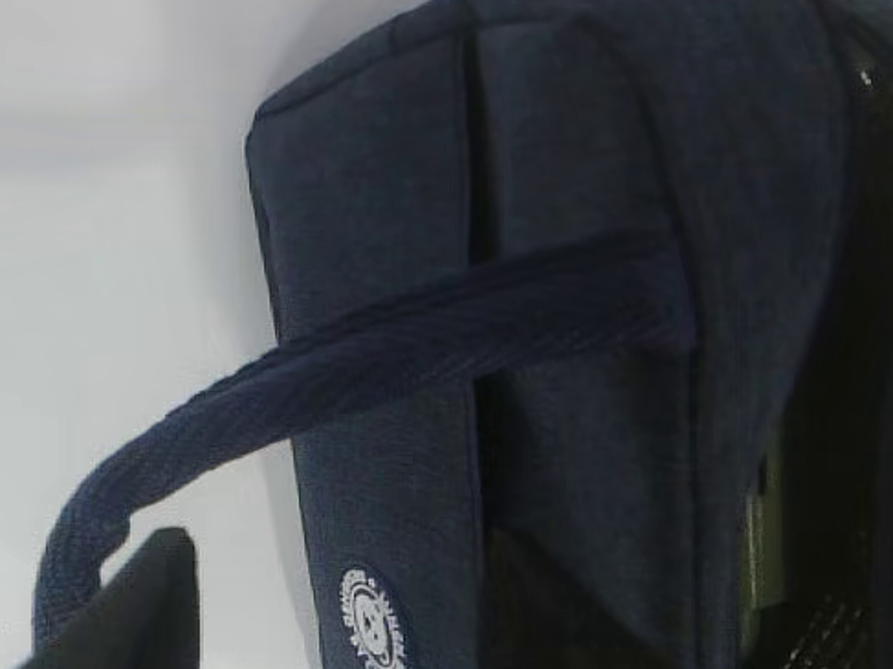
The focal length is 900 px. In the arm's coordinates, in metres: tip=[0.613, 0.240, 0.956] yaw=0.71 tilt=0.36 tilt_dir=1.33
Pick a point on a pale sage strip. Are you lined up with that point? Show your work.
Pale sage strip: at (763, 532)
Going straight down, the gripper lands at: (166, 368)
Gap right in the image ≈ 0.146 m
Gap up in the image ≈ -0.032 m
Image right, in the arm's axes = (cos(yaw), sin(yaw)) = (cos(0.71), sin(0.71)) = (0.758, 0.652)
Image up, in the arm's axes = (-sin(yaw), cos(yaw)) = (-0.652, 0.758)
Move = gap right * image right + gap up * image up = 0.146 * (0.758, 0.652) + (-0.032) * (-0.652, 0.758) = (0.132, 0.071) m
Goal = tip + move = (0.613, 0.240) + (0.132, 0.071) = (0.745, 0.311) m
Length of the move = sqrt(0.132^2 + 0.071^2) = 0.150 m
Lined up (within 0.02 m)? 0.150 >= 0.02, so no
